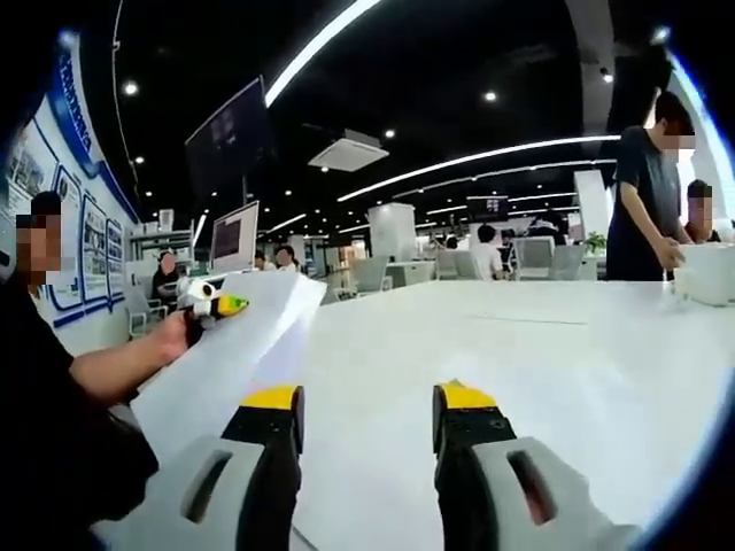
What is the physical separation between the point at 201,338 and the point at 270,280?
160 millimetres

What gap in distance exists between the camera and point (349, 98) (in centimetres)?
230.7

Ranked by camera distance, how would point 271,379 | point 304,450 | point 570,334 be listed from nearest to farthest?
point 304,450
point 271,379
point 570,334

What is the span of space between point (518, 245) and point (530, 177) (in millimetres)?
4322

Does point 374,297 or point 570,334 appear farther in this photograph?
point 374,297

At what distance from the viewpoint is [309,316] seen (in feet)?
0.98

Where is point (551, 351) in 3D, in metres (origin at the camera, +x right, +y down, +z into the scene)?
(0.254, 0.102, 0.252)

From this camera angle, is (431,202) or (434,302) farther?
(431,202)

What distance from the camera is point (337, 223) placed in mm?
5444

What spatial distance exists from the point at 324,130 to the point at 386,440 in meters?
3.46

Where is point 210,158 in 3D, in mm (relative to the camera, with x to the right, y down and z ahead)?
(-644, -490, 748)

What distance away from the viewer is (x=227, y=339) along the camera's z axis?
283 mm

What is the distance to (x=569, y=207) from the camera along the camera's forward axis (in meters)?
4.70

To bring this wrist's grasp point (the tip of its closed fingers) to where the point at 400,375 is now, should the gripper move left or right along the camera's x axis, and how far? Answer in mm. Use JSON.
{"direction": "right", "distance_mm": 28}

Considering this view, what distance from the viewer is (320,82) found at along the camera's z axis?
1.95 meters

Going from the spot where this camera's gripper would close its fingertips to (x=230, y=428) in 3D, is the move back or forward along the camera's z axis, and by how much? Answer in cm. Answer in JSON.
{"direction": "back", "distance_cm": 6.3}

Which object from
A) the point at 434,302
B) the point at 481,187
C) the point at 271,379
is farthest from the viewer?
the point at 481,187

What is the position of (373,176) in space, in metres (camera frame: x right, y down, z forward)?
(0.123, -2.177, 4.828)

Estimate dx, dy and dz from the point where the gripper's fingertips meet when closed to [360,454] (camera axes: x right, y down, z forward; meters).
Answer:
(-0.017, 0.077, 0.020)

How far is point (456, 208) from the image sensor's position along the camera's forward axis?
5.65m

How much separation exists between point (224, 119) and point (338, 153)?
2.73 m

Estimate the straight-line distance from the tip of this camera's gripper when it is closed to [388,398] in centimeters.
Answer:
12.1

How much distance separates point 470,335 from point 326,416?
282 millimetres

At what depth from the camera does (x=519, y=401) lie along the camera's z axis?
176mm

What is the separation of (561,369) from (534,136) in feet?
15.05

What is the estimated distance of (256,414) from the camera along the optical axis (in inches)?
3.01

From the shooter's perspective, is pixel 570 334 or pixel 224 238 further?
pixel 224 238
